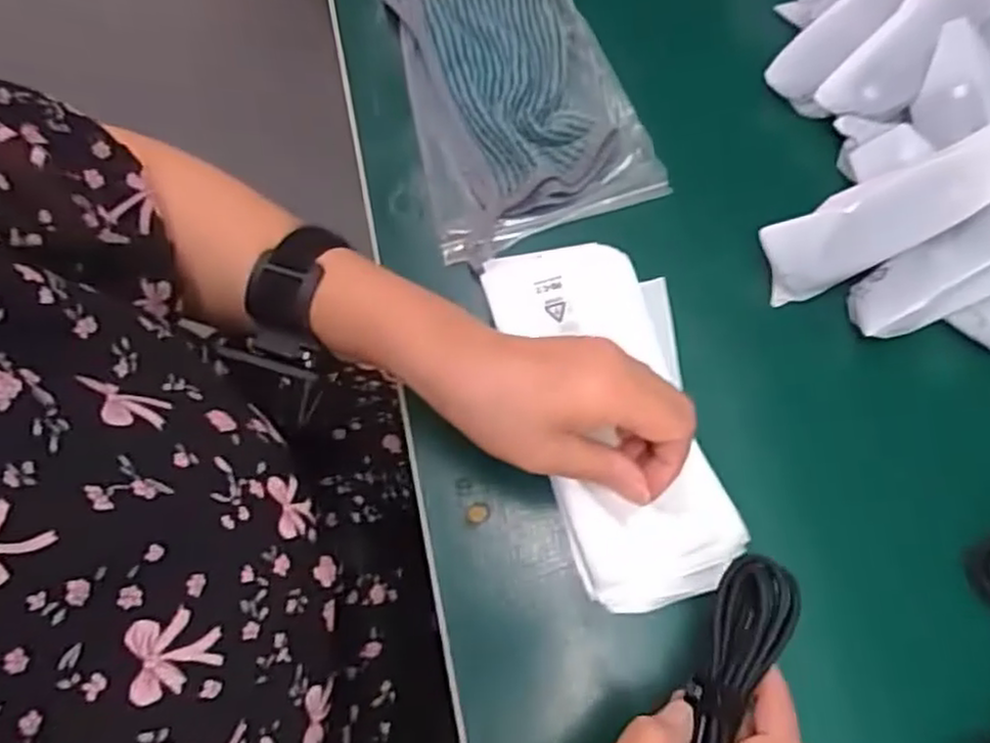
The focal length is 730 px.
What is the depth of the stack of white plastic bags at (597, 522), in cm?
39.5
